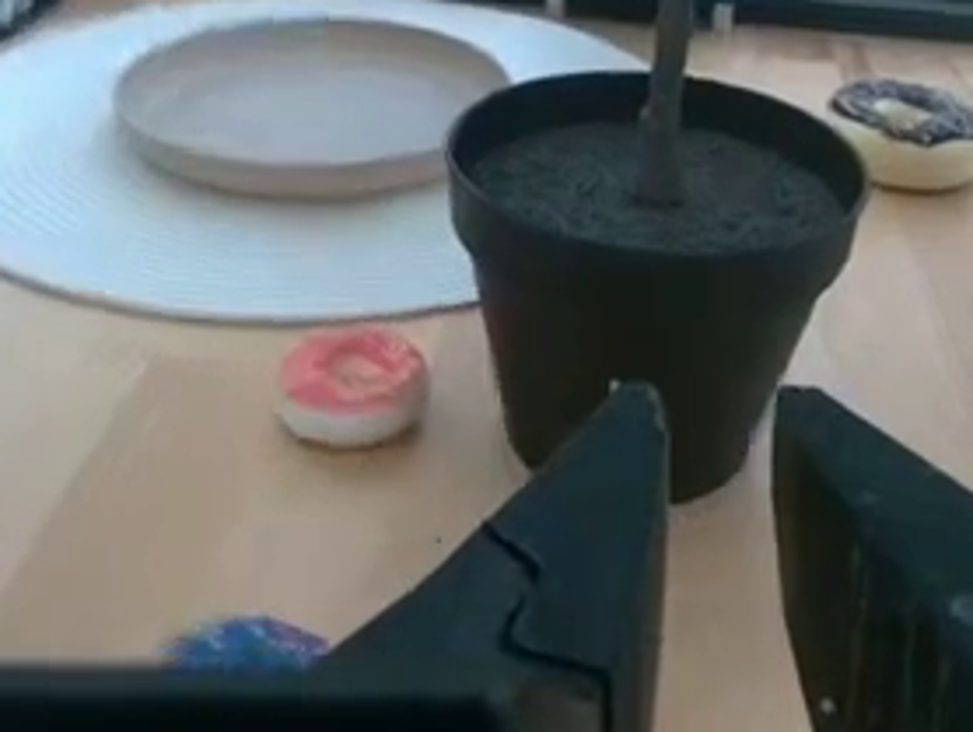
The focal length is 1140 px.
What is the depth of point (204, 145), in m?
0.508
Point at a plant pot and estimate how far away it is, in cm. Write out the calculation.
Pixel: (614, 309)
Edge pixels: (459, 233), (805, 317)
Apparent span = sqrt((805 - 459)^2 + (317 - 233)^2) = 356 px
True span ≈ 9.6 cm
Depth = focal length * true span / apparent span = 1140 * 9.6 / 356 = 30.7 cm
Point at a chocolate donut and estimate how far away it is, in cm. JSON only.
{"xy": [908, 124], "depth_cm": 54.1}
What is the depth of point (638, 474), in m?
0.087
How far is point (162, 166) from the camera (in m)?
0.490
